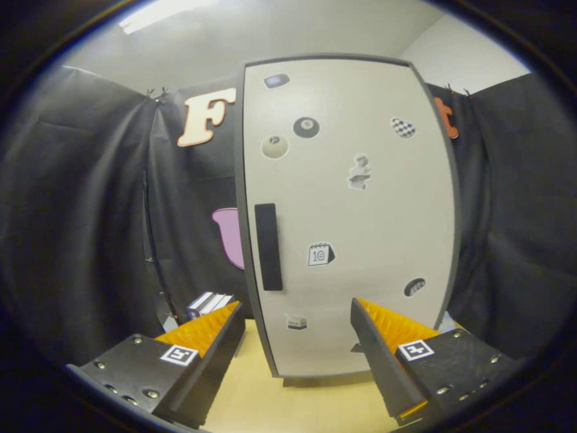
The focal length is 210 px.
Is it the small striped box at pixel <210, 302> or the cabinet at pixel <350, 216> that's closer to the camera? Return JSON.
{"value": "cabinet"}
What's the depth to the spot at <127, 228> (inches)? Return JSON.
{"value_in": 27.2}
Of the spot at <146, 334> and the spot at <389, 108>, which sits deeper in the scene? Return JSON.
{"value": "spot at <146, 334>"}
Compute the depth of the spot at <290, 235> in camera coordinates. Give it in inches. Return JSON.
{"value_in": 12.4}
Which one is closer up, the spot at <147, 285> or the spot at <336, 98>? Return JSON.
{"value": "spot at <336, 98>"}
Does the spot at <252, 282> fall at a range of less than 20 inches from the camera? Return JSON.
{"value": true}
